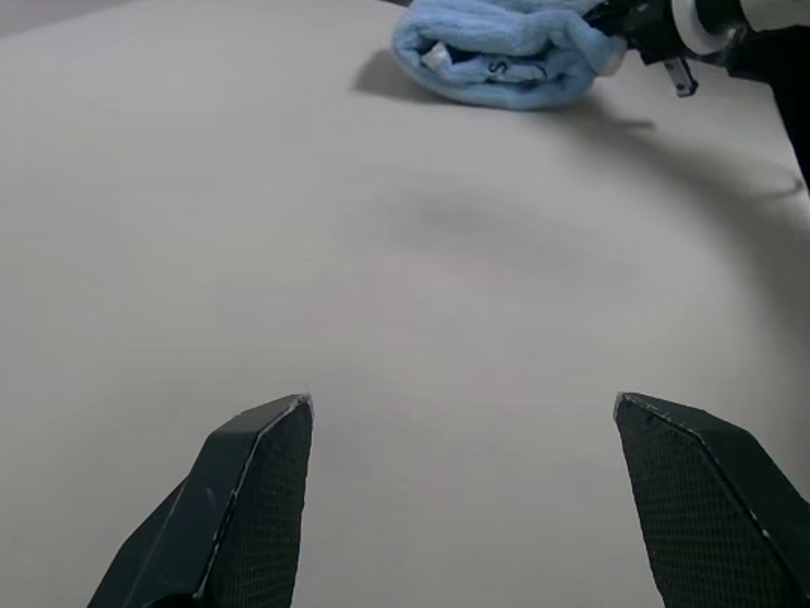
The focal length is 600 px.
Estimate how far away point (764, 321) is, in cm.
26.7
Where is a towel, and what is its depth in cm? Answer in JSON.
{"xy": [499, 53], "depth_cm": 40.4}
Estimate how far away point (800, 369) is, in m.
0.244
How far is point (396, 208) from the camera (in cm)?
30.7
